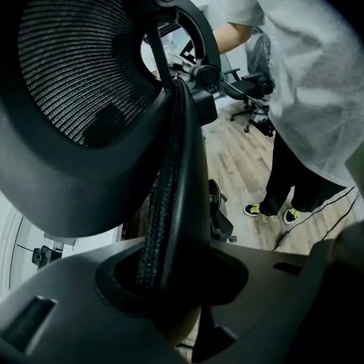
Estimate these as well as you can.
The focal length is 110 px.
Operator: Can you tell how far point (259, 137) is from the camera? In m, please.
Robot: About 1.138 meters.
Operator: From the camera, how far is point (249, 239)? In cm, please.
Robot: Its depth is about 75.5 centimeters.
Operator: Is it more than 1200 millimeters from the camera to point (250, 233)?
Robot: No.
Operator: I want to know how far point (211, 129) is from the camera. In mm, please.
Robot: About 1604 millimeters.
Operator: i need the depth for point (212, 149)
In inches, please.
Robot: I'd say 55.2 inches.
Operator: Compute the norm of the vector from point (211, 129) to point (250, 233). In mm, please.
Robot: About 1502 millimeters, straight-line.
